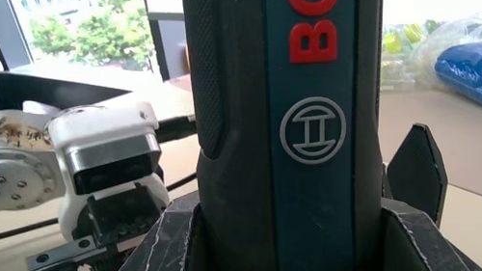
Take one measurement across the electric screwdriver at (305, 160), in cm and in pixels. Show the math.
Real span ≈ 3.4 cm
Edges: (199, 160), (380, 160)
Apparent span = 380 - 199 = 181 px
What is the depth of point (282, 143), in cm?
6.3
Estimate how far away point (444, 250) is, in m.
0.07
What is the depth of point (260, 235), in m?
0.07
